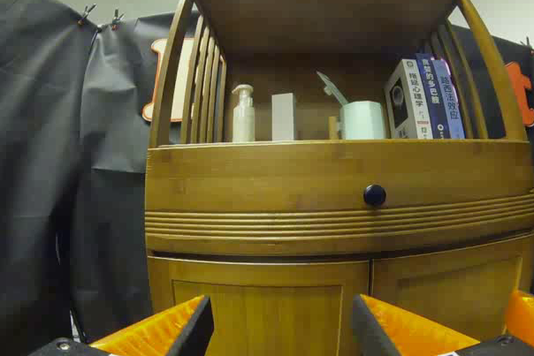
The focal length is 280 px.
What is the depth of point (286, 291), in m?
0.29
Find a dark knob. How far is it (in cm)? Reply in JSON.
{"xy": [374, 193], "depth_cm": 29.5}
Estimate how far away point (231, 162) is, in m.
0.31
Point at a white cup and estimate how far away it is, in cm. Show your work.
Pixel: (362, 114)
Opposite edges: (340, 120), (384, 120)
Apparent size = 384 - 340 = 44 px
Actual size ≈ 7.7 cm
Distance from the camera = focal length · actual size / apparent size = 280 · 7.7 / 44 = 49.0 cm
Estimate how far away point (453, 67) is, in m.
0.50
